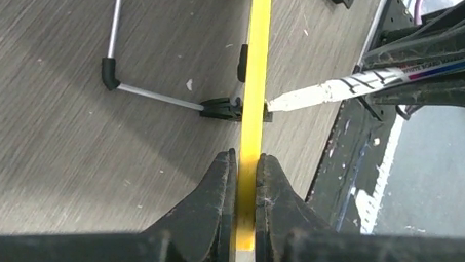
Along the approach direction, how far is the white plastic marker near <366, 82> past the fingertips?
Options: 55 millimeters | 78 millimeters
55 millimeters
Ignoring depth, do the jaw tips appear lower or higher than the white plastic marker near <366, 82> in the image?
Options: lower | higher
lower
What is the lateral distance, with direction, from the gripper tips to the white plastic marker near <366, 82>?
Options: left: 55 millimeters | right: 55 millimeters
right: 55 millimeters
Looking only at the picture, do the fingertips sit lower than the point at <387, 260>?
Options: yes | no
no
